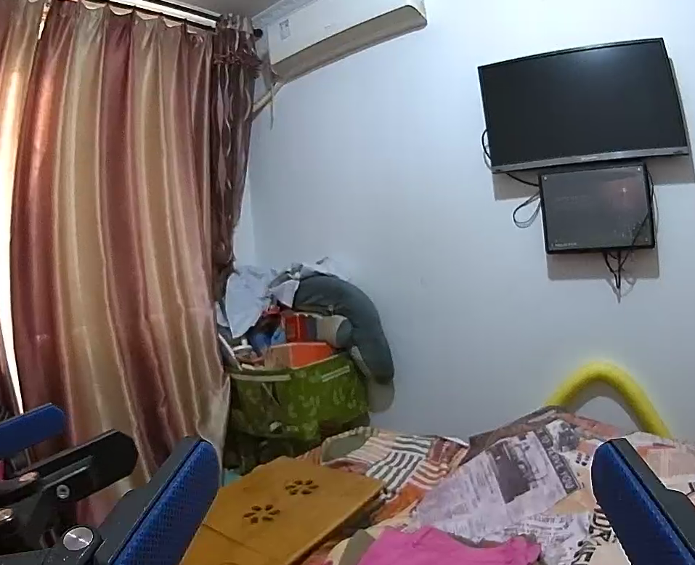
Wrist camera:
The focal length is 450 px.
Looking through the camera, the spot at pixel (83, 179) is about 1.62 meters away.
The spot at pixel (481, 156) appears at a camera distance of 1.67 meters.
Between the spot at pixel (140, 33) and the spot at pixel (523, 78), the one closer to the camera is the spot at pixel (523, 78).
